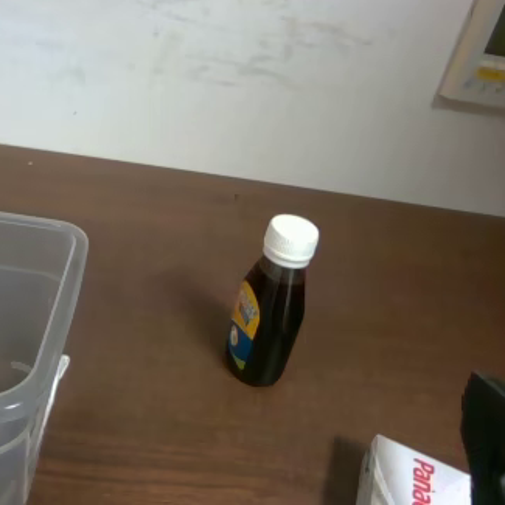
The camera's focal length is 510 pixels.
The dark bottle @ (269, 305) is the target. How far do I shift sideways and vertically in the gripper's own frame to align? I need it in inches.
2.1 in right, 4.0 in down
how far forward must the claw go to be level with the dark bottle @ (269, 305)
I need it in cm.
18.9 cm
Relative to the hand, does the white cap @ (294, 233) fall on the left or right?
Right
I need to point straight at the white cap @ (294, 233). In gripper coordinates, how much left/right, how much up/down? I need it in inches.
2.6 in right, 2.2 in down
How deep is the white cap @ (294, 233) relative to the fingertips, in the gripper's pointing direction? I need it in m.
0.194 m
